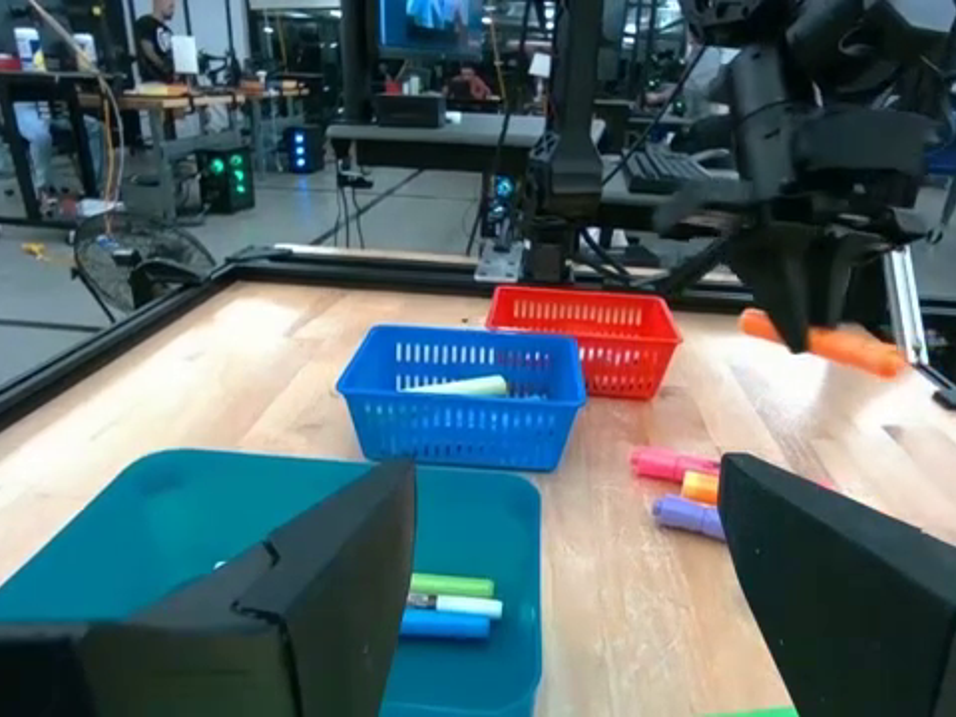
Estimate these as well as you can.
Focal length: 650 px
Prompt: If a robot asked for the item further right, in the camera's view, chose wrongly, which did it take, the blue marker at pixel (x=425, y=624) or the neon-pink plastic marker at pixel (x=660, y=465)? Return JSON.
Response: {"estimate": "the blue marker"}

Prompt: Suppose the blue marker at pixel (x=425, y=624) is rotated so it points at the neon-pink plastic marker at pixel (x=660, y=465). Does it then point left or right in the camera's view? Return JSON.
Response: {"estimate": "right"}

